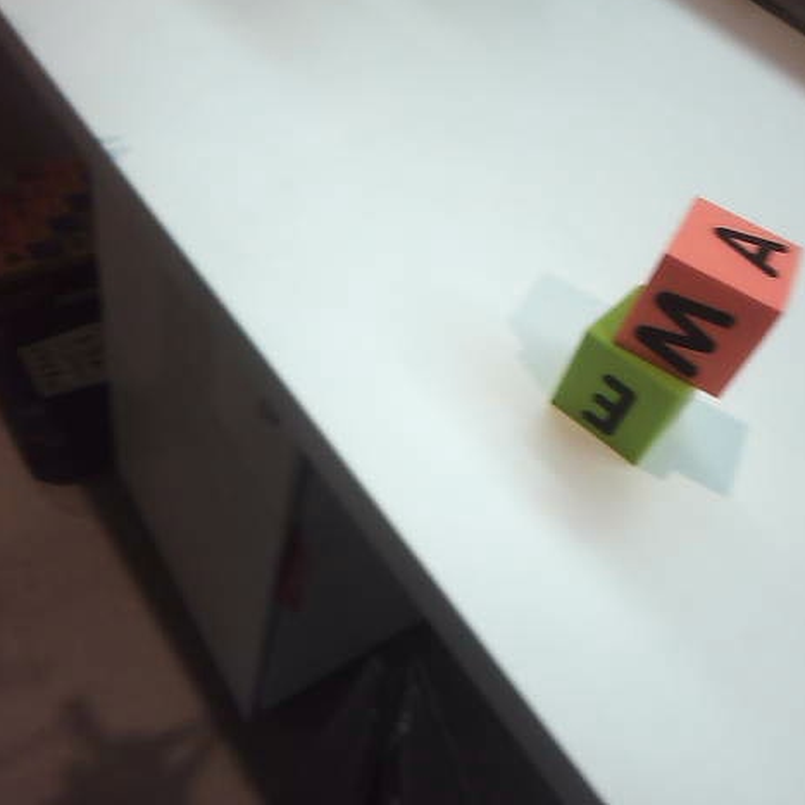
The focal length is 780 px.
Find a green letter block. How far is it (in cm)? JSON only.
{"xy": [614, 392], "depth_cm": 33.8}
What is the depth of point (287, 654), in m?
0.860
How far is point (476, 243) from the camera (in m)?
0.430
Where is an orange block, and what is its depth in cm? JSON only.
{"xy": [717, 292], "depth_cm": 29.2}
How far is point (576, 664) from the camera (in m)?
0.281
